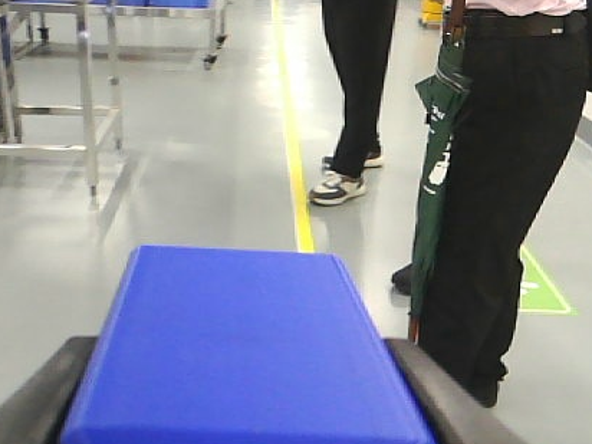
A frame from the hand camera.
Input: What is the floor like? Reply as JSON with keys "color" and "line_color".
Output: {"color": "grey", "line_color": "yellow"}
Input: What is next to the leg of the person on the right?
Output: A closed dark green umbrella hangs next to that person's leg.
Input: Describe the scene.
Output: A large, plain blue shape fills the lower middle of the view, with dark gripper parts on both sides of it. Behind it, two people in dark trousers stand on a grey floor with a yellow line, and one has a folded green umbrella. Metal frames stand at the left, with blue containers in the background.
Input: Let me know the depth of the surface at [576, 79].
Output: approximately 1.33 m
